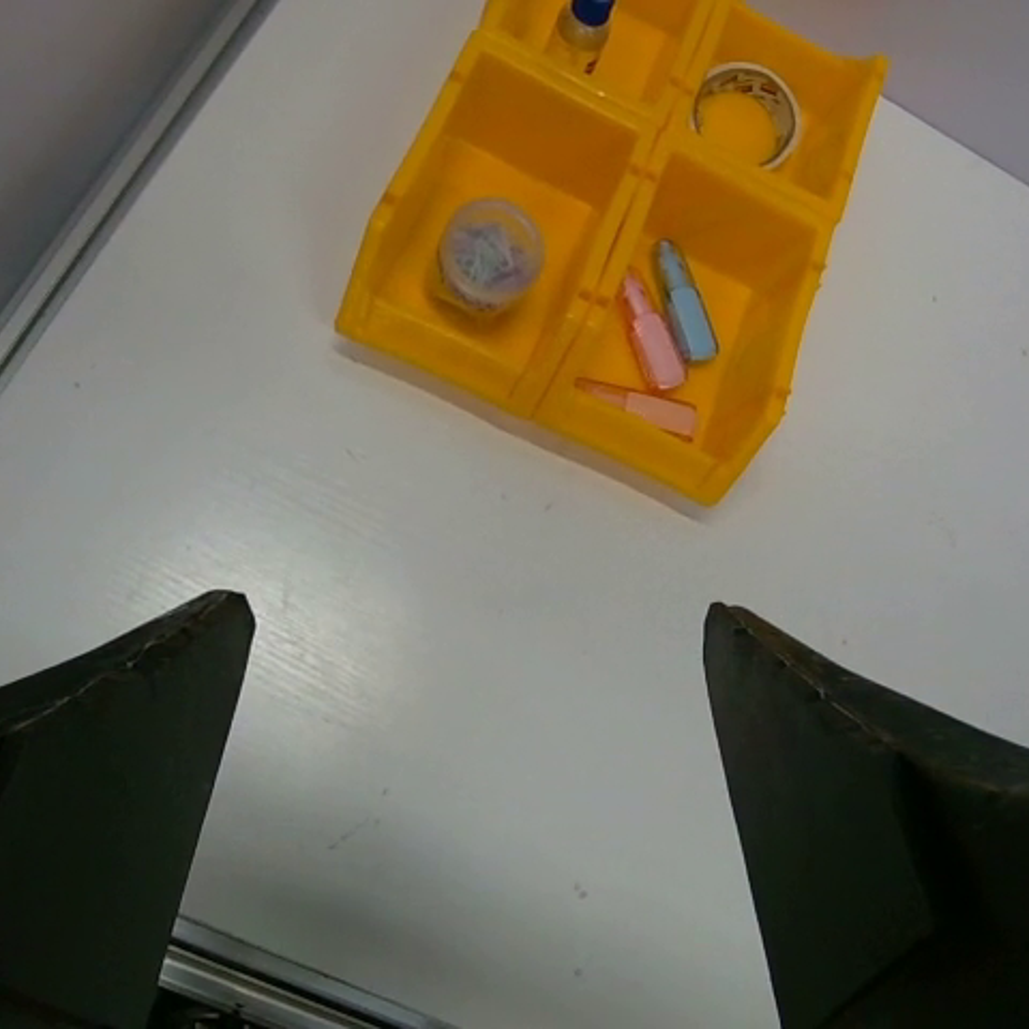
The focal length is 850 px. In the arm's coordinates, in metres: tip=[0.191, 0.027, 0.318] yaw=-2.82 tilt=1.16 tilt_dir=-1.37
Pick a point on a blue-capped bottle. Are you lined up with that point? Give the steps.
Blue-capped bottle: at (579, 37)
Spot straight below the gripper: (340, 704)
Offset right in the picture ≈ 0.104 m
Offset up in the picture ≈ 0.366 m
Picture right, in the arm's axes = (cos(yaw), sin(yaw)) = (cos(-2.82), sin(-2.82)) = (-0.949, -0.316)
Picture up, in the arm's axes = (-sin(yaw), cos(yaw)) = (0.316, -0.949)
Move = offset right × picture right + offset up × picture up = 0.104 × (-0.949, -0.316) + 0.366 × (0.316, -0.949) = (0.017, -0.380) m
Target = tip + move = (0.191, 0.027) + (0.017, -0.380) = (0.208, -0.353) m
Length of the move = √(0.017² + (-0.380)²) = 0.380 m
Lined up (within 0.02 m)? 0.380 ≥ 0.02, so no
